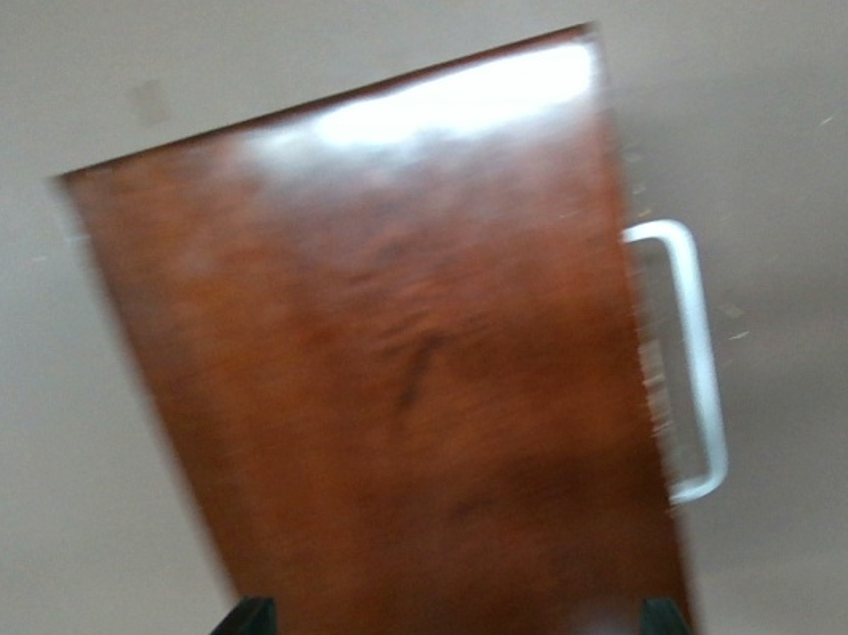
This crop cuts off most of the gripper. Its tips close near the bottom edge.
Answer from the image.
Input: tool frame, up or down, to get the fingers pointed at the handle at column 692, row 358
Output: Go up.
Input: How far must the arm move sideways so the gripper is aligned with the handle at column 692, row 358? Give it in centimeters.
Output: Roughly 17 cm right for the handle at column 692, row 358.
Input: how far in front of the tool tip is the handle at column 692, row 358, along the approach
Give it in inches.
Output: Roughly 13 in.
